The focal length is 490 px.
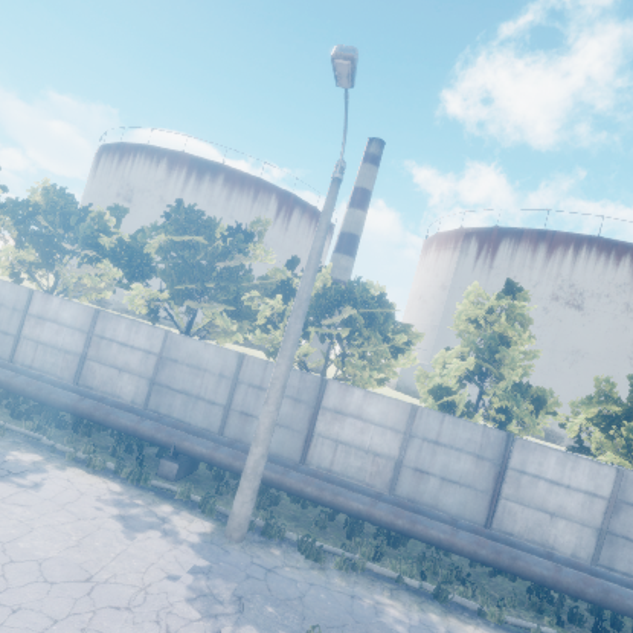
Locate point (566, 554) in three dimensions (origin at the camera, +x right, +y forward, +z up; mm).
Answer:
(7091, 14231, -6782)

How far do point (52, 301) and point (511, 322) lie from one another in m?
16.7

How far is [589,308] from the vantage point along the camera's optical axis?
237 ft

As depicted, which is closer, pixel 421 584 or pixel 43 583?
pixel 43 583

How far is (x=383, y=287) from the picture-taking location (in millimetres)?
22182

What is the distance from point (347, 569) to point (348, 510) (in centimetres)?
163

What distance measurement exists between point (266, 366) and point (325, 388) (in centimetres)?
208

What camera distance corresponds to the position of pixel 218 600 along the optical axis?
8.44 m

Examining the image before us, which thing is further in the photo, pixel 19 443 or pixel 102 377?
pixel 102 377

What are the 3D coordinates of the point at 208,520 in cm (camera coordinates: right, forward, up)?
(-259, 1149, -486)

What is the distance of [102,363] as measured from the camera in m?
17.2

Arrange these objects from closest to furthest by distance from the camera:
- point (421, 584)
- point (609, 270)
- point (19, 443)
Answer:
point (421, 584) → point (19, 443) → point (609, 270)

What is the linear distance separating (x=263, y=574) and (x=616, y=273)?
253ft

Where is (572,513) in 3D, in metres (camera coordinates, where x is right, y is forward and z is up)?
(7.26, 14.24, -5.61)

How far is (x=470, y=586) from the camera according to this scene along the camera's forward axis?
11.6 metres

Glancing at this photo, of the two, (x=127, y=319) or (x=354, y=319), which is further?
(x=354, y=319)

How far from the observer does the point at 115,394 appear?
1700 centimetres

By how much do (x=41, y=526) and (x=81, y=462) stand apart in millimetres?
3790

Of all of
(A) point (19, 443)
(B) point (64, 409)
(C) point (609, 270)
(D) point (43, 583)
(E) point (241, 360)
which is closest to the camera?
(D) point (43, 583)

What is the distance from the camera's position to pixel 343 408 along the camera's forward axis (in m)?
15.7

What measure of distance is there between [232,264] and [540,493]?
1213cm

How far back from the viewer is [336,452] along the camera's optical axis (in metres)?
15.6

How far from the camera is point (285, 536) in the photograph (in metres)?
11.9
